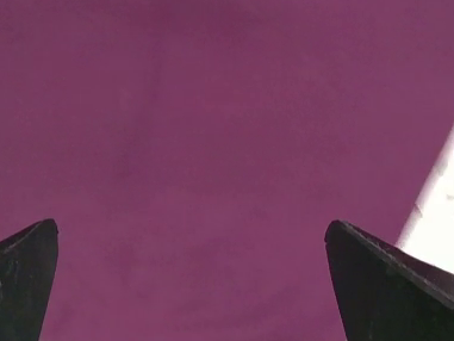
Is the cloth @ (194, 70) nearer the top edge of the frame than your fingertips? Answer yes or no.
yes
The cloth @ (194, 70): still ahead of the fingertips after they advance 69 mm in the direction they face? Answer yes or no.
yes
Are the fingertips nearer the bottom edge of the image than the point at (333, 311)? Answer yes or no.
no
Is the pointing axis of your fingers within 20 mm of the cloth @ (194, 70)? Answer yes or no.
no
